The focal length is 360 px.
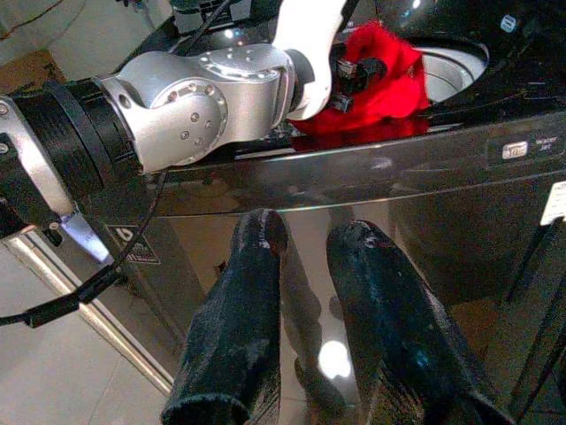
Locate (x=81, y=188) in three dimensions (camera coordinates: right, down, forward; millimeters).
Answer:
(-98, -10, 174)

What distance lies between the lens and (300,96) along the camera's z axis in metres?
0.268

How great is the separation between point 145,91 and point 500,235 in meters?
0.305

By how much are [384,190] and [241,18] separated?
52.0 centimetres

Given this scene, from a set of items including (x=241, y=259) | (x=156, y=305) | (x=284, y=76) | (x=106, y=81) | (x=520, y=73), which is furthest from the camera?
(x=156, y=305)

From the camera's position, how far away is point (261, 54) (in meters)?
0.230

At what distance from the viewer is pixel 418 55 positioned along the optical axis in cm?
34.9

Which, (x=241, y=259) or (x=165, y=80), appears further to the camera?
(x=165, y=80)

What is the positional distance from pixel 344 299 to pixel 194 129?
14.9cm

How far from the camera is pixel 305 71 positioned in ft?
0.854

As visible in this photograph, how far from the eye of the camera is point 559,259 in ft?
1.074

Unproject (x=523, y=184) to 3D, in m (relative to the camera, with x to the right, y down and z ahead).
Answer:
(0.190, -0.018, 0.280)

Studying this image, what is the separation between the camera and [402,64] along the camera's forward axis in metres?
0.341

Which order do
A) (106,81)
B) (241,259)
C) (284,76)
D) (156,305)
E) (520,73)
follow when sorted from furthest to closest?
(156,305), (520,73), (284,76), (106,81), (241,259)

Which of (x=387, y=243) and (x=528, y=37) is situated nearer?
(x=387, y=243)

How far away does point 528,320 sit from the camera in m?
0.387

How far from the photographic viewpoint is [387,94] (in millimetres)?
326

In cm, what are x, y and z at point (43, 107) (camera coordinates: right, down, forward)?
(-10.7, -4.5, 16.0)

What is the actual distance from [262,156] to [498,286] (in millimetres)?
270

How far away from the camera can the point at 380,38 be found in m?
0.348

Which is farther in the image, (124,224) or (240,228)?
(124,224)

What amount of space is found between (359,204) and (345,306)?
0.750 feet

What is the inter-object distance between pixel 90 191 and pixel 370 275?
0.160 meters
